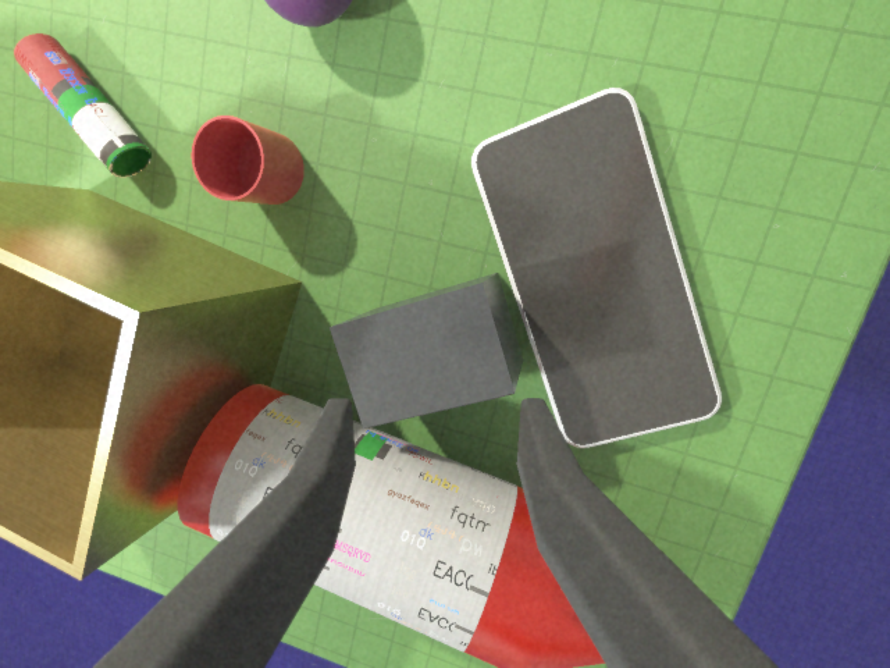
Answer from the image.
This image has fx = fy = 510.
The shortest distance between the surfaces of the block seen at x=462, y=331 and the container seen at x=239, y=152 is 6.6 centimeters.
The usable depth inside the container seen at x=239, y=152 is 3.1 centimeters.
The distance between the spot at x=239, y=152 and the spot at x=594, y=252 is 17.0 centimeters.
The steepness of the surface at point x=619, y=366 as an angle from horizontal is 0 deg.
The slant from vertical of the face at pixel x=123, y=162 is 1 deg.
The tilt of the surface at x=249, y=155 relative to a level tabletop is 1 deg.
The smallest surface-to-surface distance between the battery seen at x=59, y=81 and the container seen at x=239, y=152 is 4.6 centimeters.
